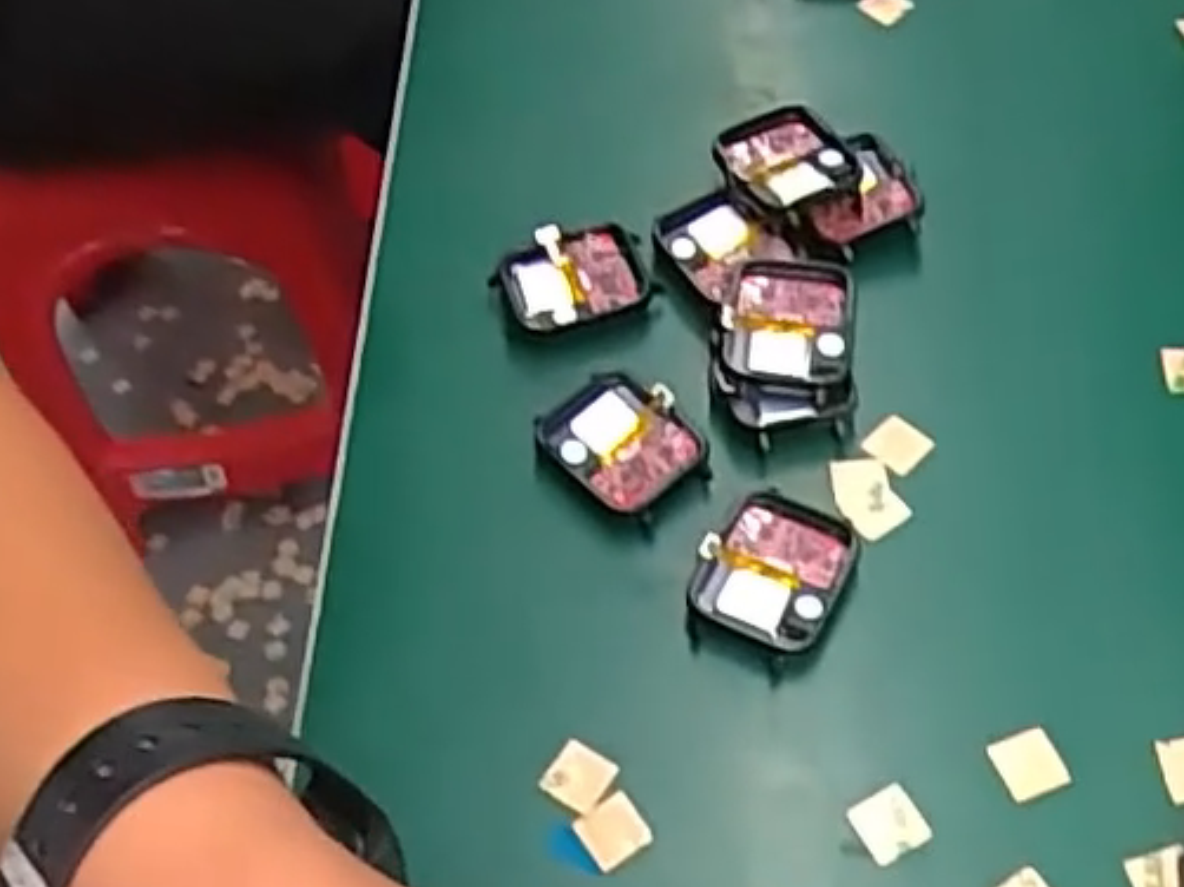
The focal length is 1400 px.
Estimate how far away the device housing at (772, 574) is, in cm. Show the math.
Edge pixels: (810, 506), (770, 655)
Actual size: about 4.2 cm
Size in pixels = sqrt((810 - 770)^2 + (655 - 506)^2) = 154 px
Distance = focal length * actual size / size in pixels = 1400 * 4.2 / 154 = 38.2 cm
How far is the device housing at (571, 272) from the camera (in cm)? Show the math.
Edge pixels: (491, 279), (649, 279)
Actual size: about 4.9 cm
Size in pixels = 649 - 491 = 158 px
Distance = focal length * actual size / size in pixels = 1400 * 4.9 / 158 = 43.4 cm
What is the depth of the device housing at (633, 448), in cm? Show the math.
Edge pixels: (554, 408), (649, 524)
Actual size: about 4.3 cm
Size in pixels = sqrt((649 - 554)^2 + (524 - 408)^2) = 150 px
Distance = focal length * actual size / size in pixels = 1400 * 4.3 / 150 = 40.1 cm
